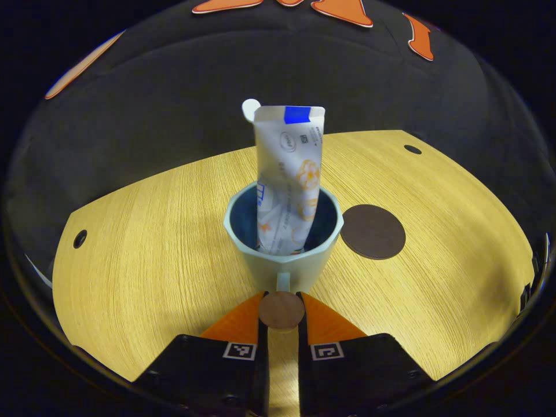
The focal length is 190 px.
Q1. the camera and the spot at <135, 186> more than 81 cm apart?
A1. No

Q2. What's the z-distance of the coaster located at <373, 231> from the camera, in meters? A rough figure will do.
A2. The depth is 0.22 m.

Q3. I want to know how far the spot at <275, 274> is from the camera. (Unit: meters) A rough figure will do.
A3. Maybe 0.12 m.

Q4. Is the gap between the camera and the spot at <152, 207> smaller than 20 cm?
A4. No

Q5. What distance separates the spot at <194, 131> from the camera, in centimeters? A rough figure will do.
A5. Maybe 31 cm.

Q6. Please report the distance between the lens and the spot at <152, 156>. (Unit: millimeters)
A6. Approximately 308 mm.

